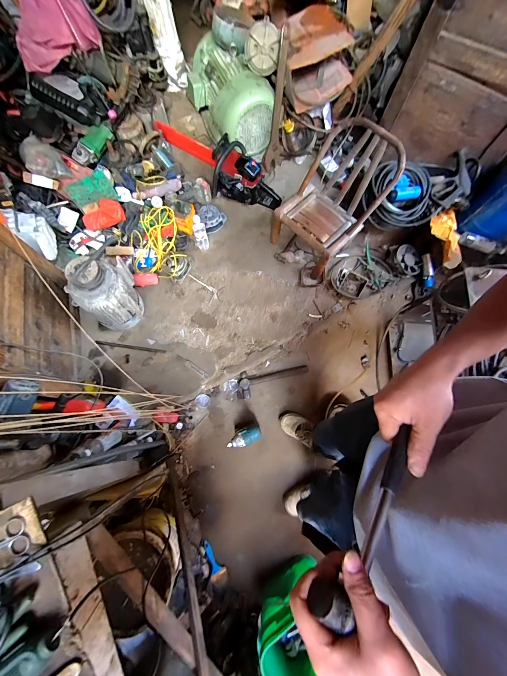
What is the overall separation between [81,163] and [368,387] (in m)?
1.55

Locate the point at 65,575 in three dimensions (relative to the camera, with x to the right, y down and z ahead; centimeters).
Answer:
(-31.1, 39.2, 44.1)

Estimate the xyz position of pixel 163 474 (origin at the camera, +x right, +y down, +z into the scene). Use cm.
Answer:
(-33.1, 50.4, 98.6)

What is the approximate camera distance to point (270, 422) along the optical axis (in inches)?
49.88

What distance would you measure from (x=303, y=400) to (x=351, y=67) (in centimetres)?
135.9

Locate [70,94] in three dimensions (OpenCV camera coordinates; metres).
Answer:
(-0.652, -0.867, 0.952)

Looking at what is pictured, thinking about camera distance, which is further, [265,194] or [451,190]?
[265,194]

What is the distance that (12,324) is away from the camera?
0.81 meters

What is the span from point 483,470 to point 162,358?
3.814 ft

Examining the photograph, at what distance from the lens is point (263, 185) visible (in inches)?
50.30

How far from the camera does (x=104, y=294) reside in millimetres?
958

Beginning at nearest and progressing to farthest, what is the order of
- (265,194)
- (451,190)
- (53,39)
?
(53,39), (451,190), (265,194)

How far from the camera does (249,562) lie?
42.80 inches

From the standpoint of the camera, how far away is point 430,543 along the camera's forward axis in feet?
0.87

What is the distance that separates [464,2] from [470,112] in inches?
13.00

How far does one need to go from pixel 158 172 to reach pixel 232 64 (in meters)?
0.52

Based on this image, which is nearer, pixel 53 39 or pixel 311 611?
pixel 311 611

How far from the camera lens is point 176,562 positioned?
89.3cm

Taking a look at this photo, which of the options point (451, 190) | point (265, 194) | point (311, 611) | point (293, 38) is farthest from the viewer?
point (265, 194)

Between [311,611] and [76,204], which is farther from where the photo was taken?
[76,204]

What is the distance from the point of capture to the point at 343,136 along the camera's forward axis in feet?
4.09

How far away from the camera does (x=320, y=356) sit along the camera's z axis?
1.31 m

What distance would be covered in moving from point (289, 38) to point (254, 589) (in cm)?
205.1
